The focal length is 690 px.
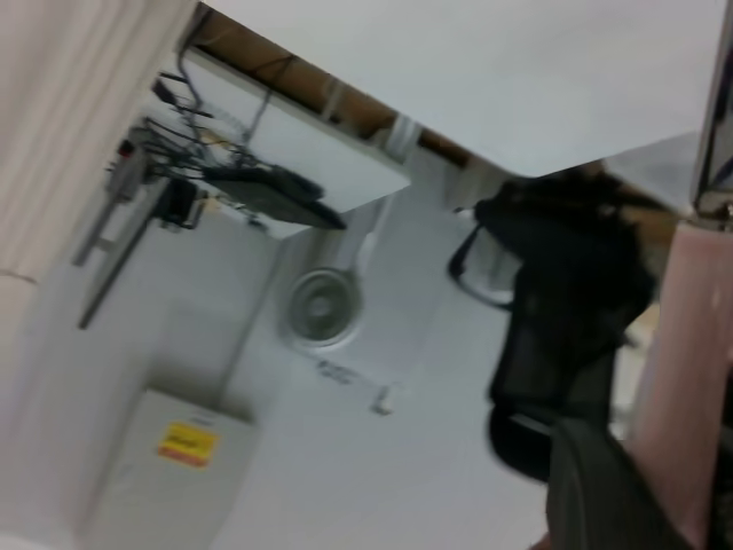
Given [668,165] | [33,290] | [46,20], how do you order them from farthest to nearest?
[668,165], [33,290], [46,20]

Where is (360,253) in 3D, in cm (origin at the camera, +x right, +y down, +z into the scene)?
(-0.4, -10.2, 261.4)

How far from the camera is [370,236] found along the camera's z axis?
2.64m

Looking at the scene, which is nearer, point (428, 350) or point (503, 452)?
point (503, 452)

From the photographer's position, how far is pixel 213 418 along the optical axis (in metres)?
2.96

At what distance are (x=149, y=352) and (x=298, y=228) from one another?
1201 millimetres

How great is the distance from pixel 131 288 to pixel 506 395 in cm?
161.2

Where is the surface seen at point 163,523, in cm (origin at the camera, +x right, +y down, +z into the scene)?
(-81.6, 99.9, 289.6)

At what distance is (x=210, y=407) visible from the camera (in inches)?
117.17

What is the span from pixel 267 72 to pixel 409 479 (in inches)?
93.19

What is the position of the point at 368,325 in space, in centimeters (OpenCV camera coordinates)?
(2.9, 19.0, 293.6)

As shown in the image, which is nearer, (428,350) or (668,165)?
(668,165)

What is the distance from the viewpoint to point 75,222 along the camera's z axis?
75.1cm

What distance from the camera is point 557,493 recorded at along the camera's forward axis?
0.12m

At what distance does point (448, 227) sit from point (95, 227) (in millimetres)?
1582

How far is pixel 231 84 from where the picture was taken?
1095 millimetres

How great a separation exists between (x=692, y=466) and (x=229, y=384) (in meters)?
2.98

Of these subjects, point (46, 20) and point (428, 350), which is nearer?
point (46, 20)

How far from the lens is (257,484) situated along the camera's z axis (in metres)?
2.99

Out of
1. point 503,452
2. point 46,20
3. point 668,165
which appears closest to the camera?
point 46,20

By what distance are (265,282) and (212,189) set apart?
1.07m

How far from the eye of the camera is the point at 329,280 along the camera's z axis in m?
2.41

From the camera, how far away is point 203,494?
9.618ft
